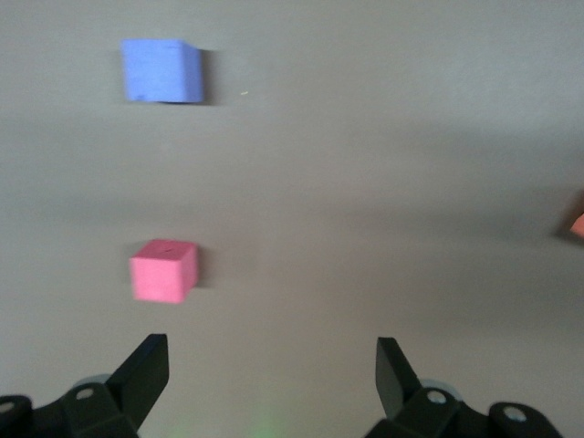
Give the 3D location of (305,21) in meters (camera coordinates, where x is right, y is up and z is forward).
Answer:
(0.011, 0.221, 0.385)

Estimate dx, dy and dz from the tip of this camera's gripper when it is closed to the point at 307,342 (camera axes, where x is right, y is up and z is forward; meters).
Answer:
(0.030, -0.115, 0.358)

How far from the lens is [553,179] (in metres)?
0.423

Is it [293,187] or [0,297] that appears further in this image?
[0,297]

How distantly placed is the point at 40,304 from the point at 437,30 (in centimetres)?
65.2

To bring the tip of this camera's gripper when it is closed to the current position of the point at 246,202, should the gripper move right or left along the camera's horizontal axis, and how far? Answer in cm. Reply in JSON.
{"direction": "left", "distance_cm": 5.2}

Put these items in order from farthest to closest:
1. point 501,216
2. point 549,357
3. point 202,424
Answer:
point 202,424, point 549,357, point 501,216

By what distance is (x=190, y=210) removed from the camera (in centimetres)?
46.6

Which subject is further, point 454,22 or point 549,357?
point 549,357

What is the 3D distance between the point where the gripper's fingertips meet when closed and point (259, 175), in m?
0.308

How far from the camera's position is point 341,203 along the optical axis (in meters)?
0.450

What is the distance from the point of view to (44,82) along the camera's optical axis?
1.392ft

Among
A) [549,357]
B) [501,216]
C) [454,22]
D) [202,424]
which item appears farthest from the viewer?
[202,424]

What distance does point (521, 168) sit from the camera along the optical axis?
16.60 inches

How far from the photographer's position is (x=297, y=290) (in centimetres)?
49.5

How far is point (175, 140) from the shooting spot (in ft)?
1.436

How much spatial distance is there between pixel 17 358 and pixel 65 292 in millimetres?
164

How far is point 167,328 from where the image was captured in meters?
0.531

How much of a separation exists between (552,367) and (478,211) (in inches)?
10.79

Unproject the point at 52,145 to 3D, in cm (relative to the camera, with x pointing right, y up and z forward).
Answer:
(-31.1, 9.9, 44.9)

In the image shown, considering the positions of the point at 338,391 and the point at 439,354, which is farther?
the point at 338,391

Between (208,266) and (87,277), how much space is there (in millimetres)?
184

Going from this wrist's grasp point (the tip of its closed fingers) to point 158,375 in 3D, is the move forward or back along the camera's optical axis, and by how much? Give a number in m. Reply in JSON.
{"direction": "back", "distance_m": 0.021}

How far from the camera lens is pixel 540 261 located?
45.8cm

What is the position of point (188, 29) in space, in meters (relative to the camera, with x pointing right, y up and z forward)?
(-0.120, 0.218, 0.396)

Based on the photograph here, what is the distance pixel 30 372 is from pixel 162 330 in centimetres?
25.3

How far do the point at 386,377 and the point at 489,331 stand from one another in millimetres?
445
